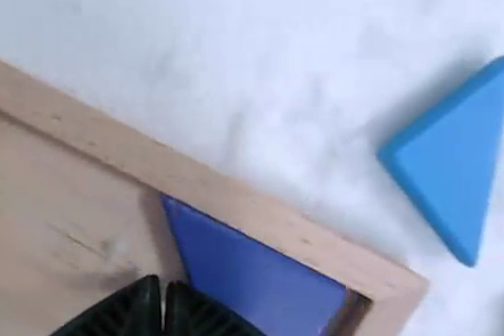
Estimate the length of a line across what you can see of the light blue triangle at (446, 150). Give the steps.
Actual span ≈ 2.3 cm
Edges: (387, 139), (497, 161)
Span in pixels = √((497 − 387)² + (161 − 139)²) = 112 px
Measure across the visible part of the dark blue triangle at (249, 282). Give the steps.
Actual span ≈ 4.2 cm
Edges: (176, 241), (327, 327)
Span in pixels = √((327 − 176)² + (327 − 241)²) = 174 px
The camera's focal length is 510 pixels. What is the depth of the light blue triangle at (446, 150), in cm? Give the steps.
Depth = focal length × actual span / span in pixels = 510 × 2.3 / 112 = 10.5 cm
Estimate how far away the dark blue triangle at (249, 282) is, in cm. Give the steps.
Depth = focal length × actual span / span in pixels = 510 × 4.2 / 174 = 12.3 cm
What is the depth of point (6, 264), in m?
0.123
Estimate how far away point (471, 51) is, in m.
0.116
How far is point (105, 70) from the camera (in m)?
0.116
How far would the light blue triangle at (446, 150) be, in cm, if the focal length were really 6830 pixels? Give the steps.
Depth = focal length × actual span / span in pixels = 6830 × 2.3 / 112 = 140.3 cm
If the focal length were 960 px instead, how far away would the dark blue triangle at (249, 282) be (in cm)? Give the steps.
Depth = focal length × actual span / span in pixels = 960 × 4.2 / 174 = 23.2 cm
